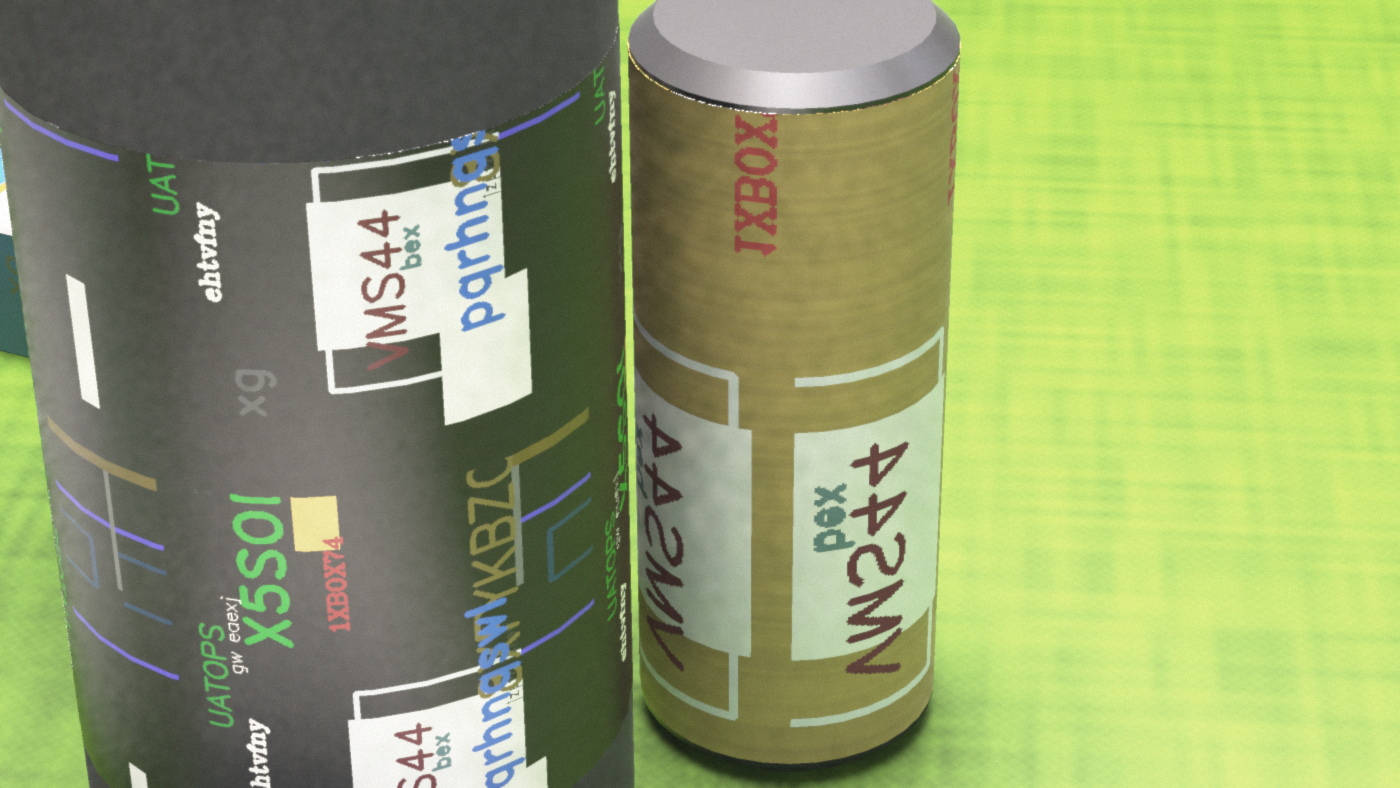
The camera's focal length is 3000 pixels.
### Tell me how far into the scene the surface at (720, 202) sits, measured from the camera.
Around 468 millimetres.

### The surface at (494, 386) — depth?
Around 413 millimetres.

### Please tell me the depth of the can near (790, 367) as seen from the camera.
Around 479 millimetres.

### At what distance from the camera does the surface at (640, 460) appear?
Around 511 millimetres.

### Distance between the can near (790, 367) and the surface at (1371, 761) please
Around 134 millimetres.

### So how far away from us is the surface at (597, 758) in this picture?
Around 464 millimetres.

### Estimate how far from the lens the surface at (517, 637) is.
Around 436 millimetres.

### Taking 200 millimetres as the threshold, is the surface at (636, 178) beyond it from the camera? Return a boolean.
True

